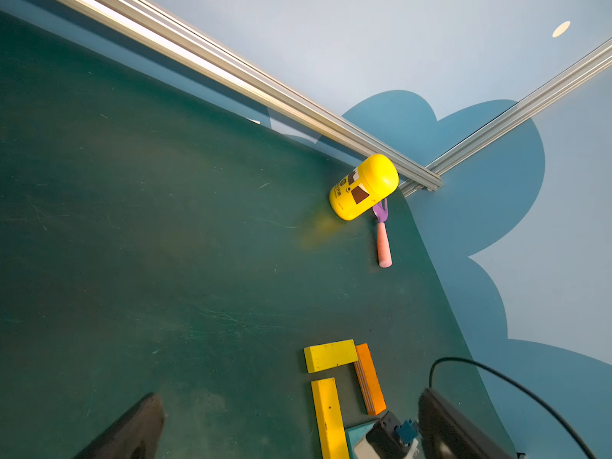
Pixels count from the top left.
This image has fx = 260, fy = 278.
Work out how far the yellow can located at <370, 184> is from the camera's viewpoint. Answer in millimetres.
426 millimetres

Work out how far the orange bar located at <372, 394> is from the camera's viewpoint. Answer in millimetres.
353 millimetres

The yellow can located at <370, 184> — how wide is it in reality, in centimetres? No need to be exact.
7 centimetres

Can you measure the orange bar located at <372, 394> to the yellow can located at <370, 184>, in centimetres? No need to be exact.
30 centimetres

